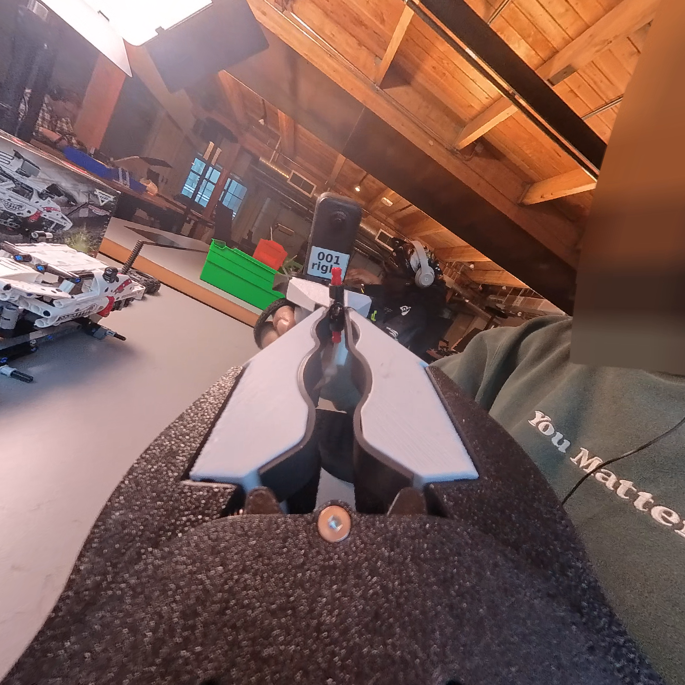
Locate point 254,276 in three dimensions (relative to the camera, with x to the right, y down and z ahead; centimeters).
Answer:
(-22.3, -16.7, 73.1)

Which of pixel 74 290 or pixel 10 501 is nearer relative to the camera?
pixel 10 501

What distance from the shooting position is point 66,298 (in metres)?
0.24

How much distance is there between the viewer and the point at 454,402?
83mm

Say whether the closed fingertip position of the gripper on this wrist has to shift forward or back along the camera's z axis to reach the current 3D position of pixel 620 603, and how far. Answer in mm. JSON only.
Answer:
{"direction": "forward", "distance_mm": 19}

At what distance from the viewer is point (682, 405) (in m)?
0.21

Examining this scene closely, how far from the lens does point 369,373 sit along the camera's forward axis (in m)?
0.10

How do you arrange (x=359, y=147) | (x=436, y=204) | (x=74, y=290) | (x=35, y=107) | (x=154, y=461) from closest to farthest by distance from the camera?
(x=154, y=461) < (x=74, y=290) < (x=35, y=107) < (x=359, y=147) < (x=436, y=204)

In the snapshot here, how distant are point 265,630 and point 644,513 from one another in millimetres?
263

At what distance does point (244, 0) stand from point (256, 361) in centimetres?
66.2

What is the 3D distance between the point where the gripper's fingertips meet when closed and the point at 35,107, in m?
2.46

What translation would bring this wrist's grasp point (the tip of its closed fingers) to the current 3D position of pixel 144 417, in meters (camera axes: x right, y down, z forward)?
(-0.177, 0.082, 0.104)

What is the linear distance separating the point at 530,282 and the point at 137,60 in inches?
232.66

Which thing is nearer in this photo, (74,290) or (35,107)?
(74,290)

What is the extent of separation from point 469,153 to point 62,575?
4.77 m

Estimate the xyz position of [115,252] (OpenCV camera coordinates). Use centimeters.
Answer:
(-48.2, -19.1, 61.0)

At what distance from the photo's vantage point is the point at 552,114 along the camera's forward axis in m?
2.37

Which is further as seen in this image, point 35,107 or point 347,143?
point 347,143

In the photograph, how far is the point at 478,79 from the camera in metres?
2.94

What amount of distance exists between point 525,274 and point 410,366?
5.36m

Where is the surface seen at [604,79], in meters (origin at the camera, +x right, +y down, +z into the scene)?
(2.163, -2.172, 2.375)

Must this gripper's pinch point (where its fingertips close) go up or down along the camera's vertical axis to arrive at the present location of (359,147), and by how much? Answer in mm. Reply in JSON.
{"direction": "up", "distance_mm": 2539}

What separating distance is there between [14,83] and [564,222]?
211.63 inches

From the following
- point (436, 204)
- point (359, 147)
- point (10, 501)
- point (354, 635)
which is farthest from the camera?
point (436, 204)

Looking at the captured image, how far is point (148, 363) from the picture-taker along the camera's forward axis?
33.5 centimetres

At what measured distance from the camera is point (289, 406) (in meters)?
0.08

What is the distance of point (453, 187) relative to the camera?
153.68 inches
